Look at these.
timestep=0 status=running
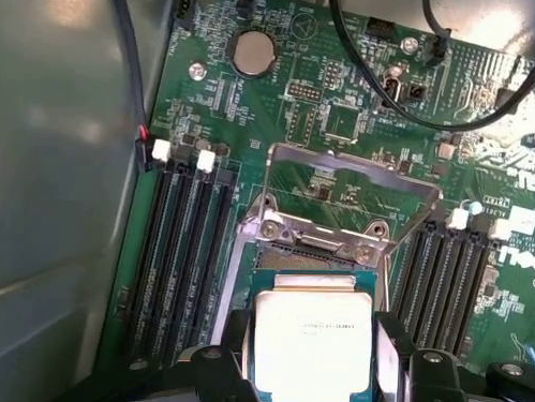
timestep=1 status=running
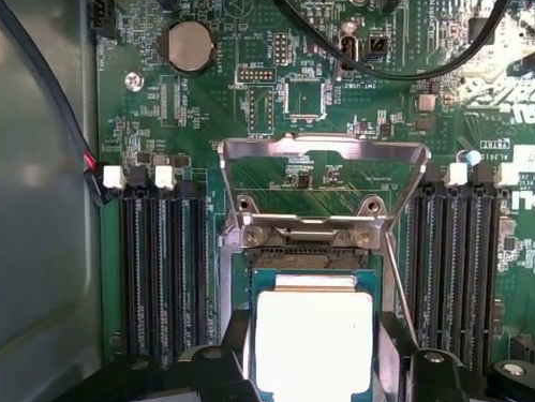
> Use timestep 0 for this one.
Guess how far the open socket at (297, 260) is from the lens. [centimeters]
Somewhere near 20.0 cm.
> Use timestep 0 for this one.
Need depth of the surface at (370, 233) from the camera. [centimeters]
The depth is 20.3 cm.
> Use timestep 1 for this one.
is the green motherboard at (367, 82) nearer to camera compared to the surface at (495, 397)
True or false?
false
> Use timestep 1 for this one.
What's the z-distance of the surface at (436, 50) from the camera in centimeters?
Looks like 17.5 cm.
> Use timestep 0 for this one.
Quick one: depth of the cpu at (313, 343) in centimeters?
Around 13.9 cm.
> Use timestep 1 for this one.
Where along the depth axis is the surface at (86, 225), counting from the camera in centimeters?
Its depth is about 18.1 cm.
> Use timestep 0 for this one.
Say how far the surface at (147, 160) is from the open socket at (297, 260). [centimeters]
approx 8.4 cm
